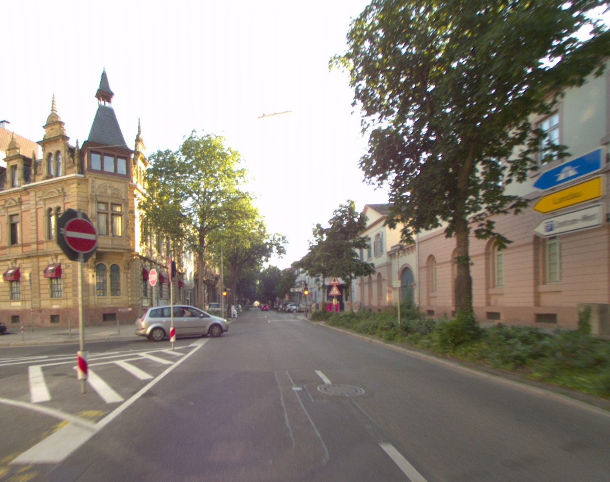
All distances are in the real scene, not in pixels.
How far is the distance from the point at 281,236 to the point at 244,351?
2989 cm

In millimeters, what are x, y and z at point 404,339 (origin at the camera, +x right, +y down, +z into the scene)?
(3422, 3568, 13101)

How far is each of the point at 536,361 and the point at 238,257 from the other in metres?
33.2

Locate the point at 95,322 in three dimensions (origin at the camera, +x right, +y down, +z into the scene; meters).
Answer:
(-14.04, 5.26, 21.47)

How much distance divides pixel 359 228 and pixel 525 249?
901 cm

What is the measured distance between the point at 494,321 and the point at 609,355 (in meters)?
10.5

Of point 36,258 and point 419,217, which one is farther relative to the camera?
point 36,258

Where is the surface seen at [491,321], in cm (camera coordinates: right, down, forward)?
(881, 404, 1864)

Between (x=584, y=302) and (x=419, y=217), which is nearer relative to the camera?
(x=419, y=217)

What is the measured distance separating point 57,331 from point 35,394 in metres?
16.6

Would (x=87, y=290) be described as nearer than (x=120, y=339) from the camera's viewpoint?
No

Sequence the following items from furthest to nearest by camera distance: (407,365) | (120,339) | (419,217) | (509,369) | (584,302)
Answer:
1. (120,339)
2. (584,302)
3. (419,217)
4. (407,365)
5. (509,369)

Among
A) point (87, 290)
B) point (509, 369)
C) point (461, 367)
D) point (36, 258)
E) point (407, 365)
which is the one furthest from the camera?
point (36, 258)

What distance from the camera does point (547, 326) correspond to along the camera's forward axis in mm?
15330

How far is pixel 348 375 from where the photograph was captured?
26.1 feet

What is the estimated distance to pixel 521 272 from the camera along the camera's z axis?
17.0 m

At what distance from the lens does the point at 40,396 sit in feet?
18.3

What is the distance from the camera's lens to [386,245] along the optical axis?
32.9 metres

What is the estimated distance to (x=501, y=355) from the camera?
30.2 ft

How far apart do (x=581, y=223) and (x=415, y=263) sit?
2112cm

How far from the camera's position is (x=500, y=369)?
802cm

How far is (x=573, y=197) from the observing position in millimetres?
7636

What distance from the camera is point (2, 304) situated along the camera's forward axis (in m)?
23.2
